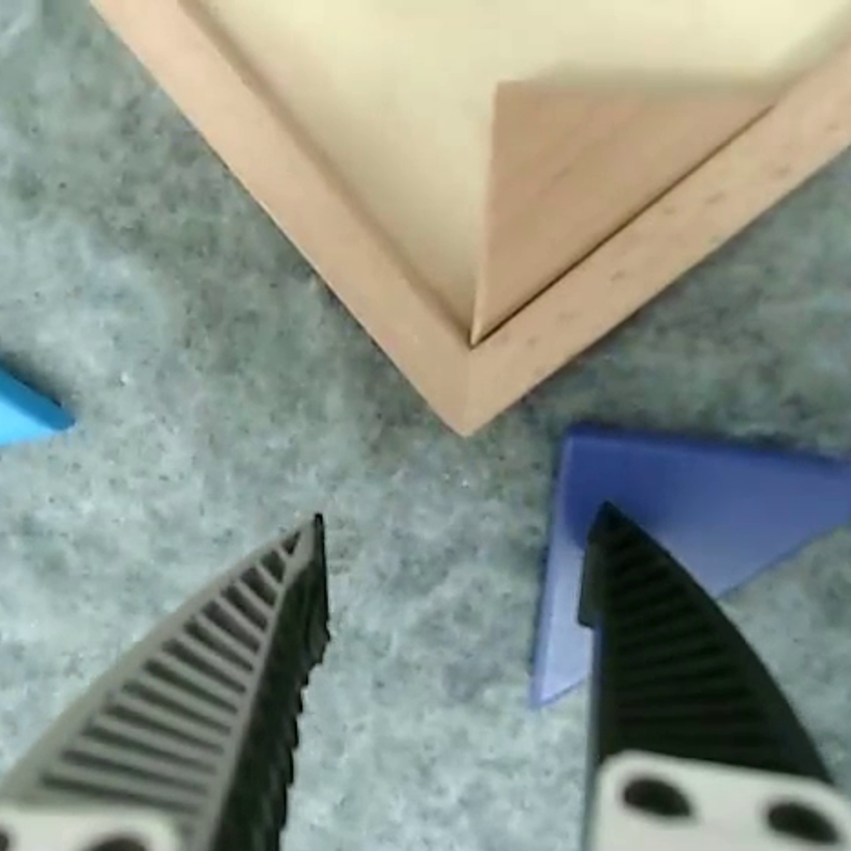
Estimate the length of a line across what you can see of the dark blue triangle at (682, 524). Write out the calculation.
Actual size ≈ 2.9 cm
Edge pixels: (625, 429), (723, 593)
Apparent size = √((723 - 625)² + (593 - 429)²) = 191 px
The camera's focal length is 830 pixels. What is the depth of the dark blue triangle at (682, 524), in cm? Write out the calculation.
Depth = focal length × actual size / apparent size = 830 × 2.9 / 191 = 12.6 cm
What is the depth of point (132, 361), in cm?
12.9
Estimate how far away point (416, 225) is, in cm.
11.3
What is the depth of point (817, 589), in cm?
12.5
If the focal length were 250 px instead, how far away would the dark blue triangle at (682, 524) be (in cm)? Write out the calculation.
Depth = focal length × actual size / apparent size = 250 × 2.9 / 191 = 3.8 cm
